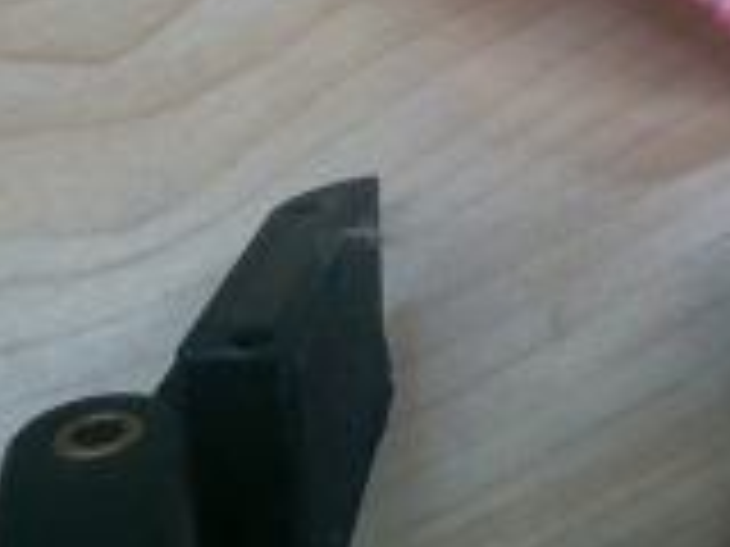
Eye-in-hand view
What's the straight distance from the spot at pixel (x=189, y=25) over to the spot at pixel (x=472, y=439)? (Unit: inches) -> Around 2.6 in
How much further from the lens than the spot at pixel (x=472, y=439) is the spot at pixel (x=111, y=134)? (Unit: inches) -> Around 0.8 in
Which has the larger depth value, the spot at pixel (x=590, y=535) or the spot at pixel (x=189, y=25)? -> The spot at pixel (x=189, y=25)
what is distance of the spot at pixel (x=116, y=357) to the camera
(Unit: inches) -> Around 4.5 in
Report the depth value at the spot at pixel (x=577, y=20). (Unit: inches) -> Around 5.0 in
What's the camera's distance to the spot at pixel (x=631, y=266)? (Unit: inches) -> Around 4.4 in
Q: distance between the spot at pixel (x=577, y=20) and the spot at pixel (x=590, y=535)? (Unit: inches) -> Around 2.6 in
